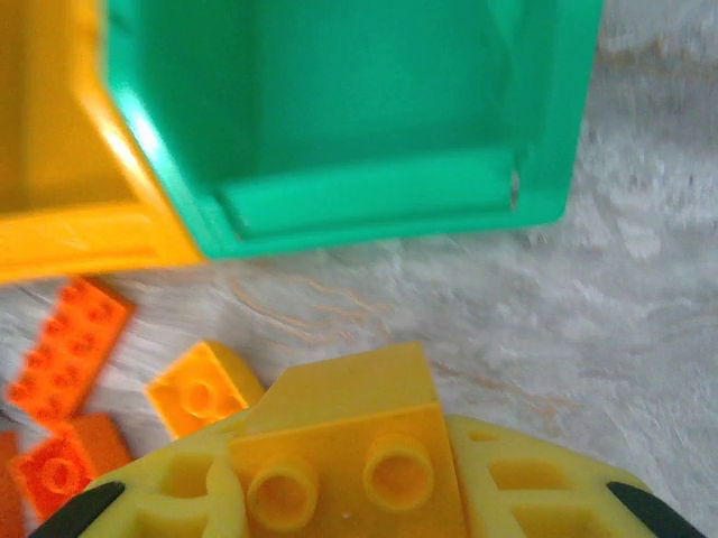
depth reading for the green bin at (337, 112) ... 0.181 metres.
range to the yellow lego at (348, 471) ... 0.062 metres.
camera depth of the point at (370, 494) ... 0.060 metres.
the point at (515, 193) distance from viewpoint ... 0.131 metres.
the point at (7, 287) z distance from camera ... 0.210 metres.
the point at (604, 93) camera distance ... 0.164 metres.
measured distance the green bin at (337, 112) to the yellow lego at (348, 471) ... 0.151 metres.
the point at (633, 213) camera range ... 0.159 metres.
